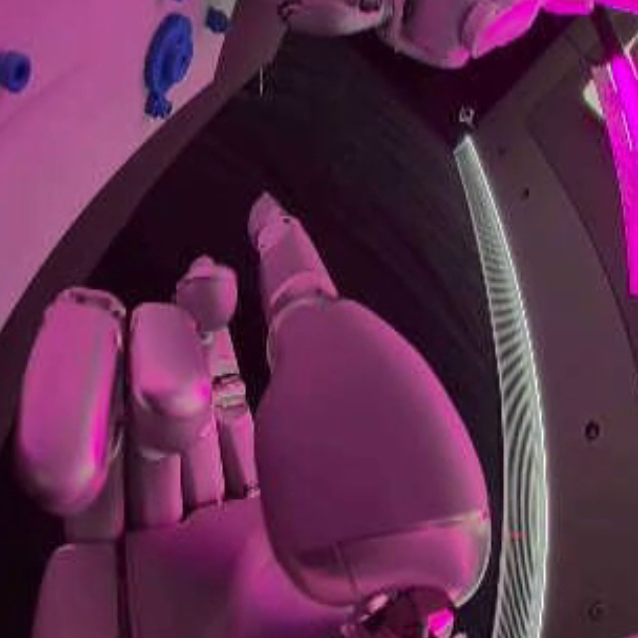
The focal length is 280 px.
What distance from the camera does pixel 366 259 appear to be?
3.562ft

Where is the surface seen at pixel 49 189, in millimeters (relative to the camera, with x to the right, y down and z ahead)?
(-172, -72, 122)

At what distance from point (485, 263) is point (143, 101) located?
6.898 ft

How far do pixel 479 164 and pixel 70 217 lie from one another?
2.966m

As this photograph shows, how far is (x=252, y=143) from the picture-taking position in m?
0.992

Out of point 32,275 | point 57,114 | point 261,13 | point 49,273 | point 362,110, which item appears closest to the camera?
point 57,114

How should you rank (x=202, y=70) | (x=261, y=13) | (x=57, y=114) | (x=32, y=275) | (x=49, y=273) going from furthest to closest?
(x=261, y=13), (x=202, y=70), (x=49, y=273), (x=32, y=275), (x=57, y=114)

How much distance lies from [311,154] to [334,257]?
17.68 inches

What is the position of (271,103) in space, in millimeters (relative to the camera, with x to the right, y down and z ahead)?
(-195, -817, 1184)

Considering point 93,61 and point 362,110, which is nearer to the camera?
point 93,61

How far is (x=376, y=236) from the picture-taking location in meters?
1.189

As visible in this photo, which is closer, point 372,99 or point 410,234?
point 410,234

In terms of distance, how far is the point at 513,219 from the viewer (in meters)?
1.830

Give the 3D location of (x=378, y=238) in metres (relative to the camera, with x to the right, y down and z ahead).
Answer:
(0.258, -0.274, 1.190)

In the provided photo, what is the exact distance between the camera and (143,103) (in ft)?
0.638

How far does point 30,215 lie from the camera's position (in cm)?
11.2

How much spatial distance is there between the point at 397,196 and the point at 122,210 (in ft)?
4.673

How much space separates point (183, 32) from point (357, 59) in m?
2.775

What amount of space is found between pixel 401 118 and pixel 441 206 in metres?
0.836

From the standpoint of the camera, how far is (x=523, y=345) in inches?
54.08

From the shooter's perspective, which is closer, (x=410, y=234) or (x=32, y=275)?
(x=32, y=275)

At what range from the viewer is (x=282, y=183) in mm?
988

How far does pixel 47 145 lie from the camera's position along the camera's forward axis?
104 millimetres
